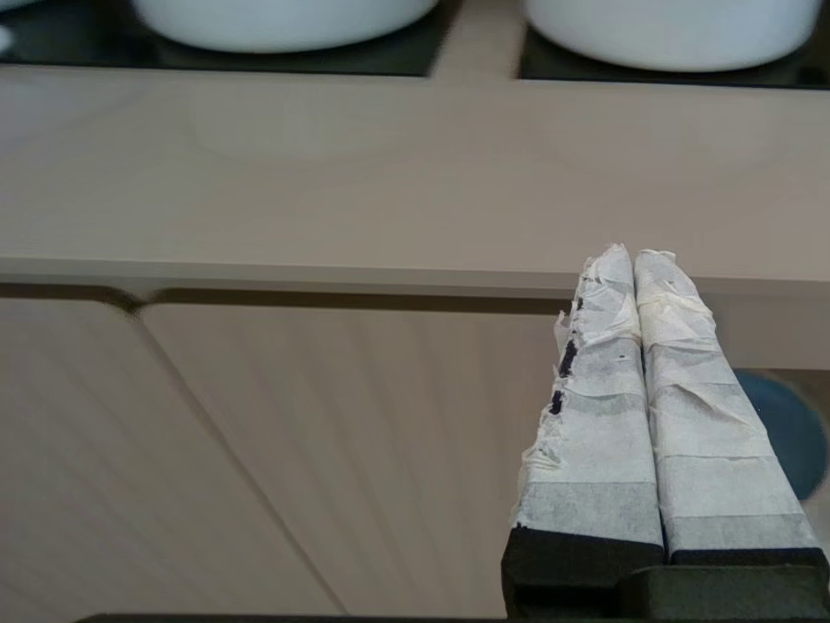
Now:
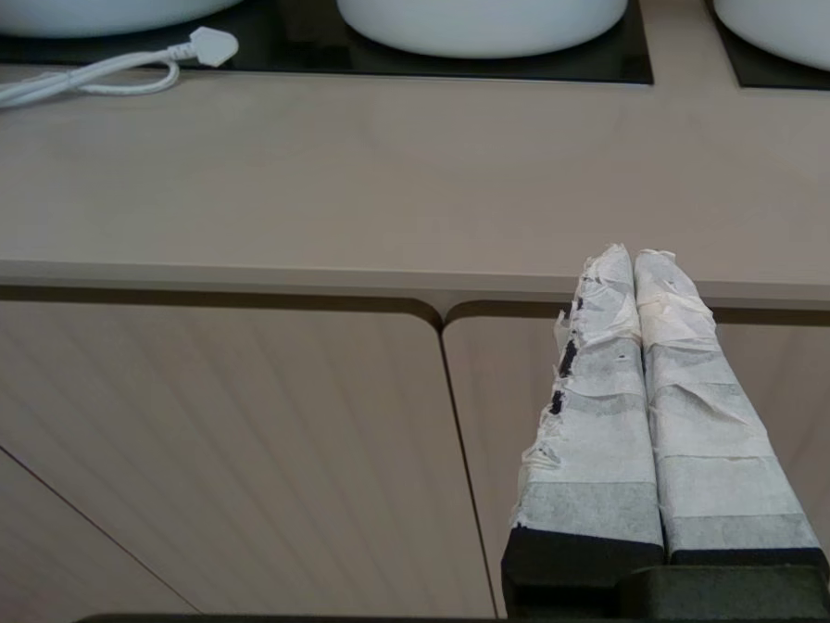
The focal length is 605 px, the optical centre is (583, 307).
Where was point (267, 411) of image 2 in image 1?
[6, 400]
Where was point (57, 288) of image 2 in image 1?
out of view
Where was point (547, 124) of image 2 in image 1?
[300, 117]
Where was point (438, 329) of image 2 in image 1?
[132, 317]
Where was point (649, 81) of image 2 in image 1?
[426, 73]
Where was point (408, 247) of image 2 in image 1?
[92, 235]
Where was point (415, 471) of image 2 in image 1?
[182, 460]
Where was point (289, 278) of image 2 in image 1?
out of view
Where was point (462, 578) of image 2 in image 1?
[286, 569]
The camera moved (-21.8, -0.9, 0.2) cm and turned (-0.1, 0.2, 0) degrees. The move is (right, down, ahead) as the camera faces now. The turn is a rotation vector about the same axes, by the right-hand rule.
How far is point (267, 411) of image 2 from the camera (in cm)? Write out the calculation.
In image 1: (6, 400)
Lens distortion: too large to triangulate
Depth ≈ 48.6 cm
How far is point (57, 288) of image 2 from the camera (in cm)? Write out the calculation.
In image 1: out of view, so can't triangulate
Depth ≈ 41.1 cm
